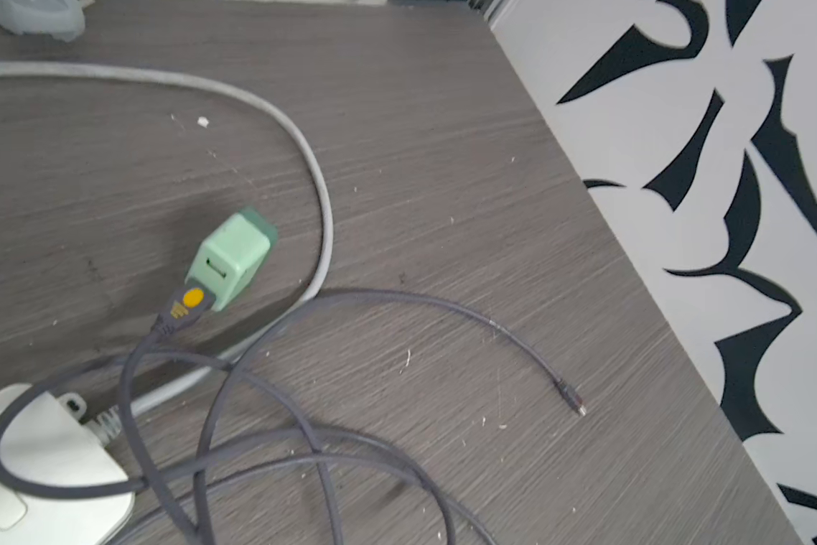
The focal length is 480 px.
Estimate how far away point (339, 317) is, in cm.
33.4
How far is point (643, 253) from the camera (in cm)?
59.1
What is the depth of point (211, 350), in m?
0.283
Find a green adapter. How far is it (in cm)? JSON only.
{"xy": [234, 251], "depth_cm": 24.5}
